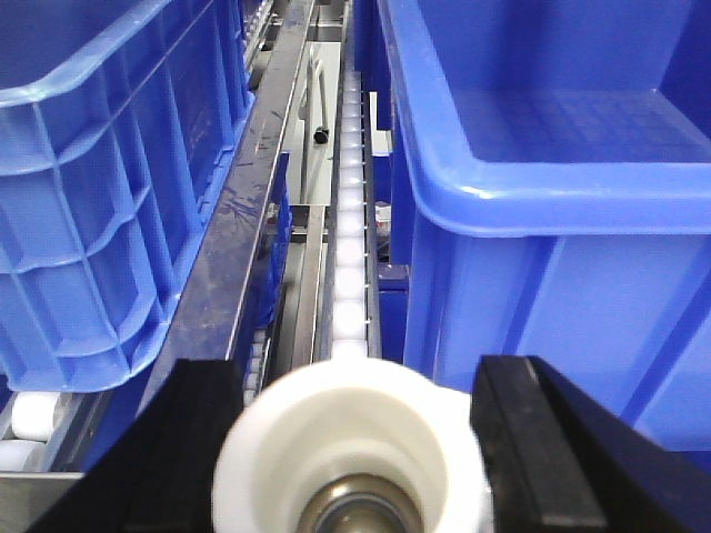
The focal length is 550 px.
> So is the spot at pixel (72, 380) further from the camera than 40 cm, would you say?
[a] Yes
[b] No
b
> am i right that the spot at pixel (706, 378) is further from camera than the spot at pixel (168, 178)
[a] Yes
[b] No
b
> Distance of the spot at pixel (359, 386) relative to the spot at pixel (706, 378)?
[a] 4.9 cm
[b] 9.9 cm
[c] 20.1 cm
c
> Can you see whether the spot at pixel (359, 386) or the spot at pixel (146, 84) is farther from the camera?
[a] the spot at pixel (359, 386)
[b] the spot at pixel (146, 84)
b
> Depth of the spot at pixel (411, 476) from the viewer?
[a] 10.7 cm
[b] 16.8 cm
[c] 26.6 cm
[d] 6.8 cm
a
